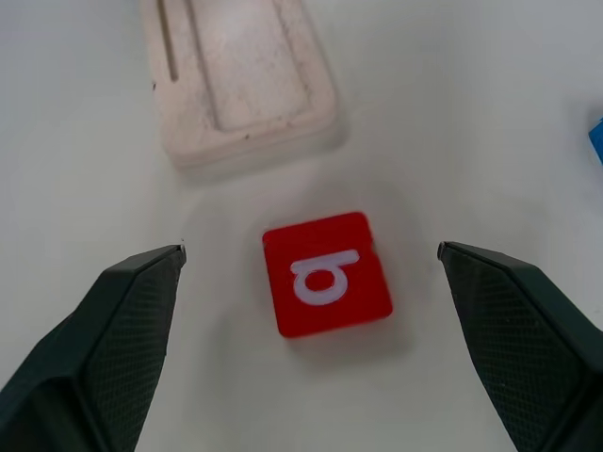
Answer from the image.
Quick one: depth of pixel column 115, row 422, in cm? 6.3 cm
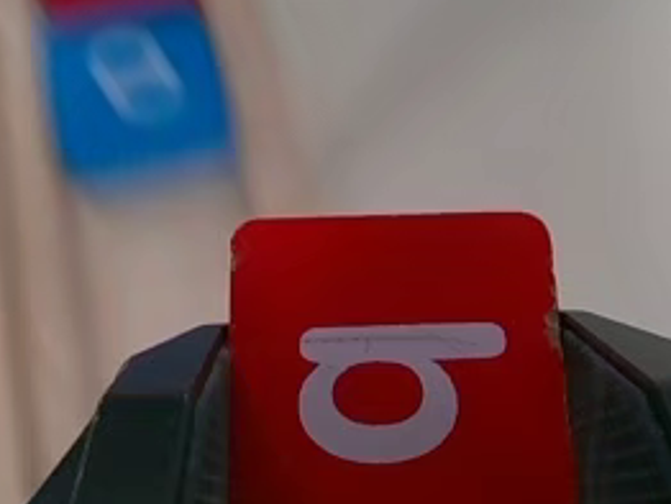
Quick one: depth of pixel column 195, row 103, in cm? 20.6 cm
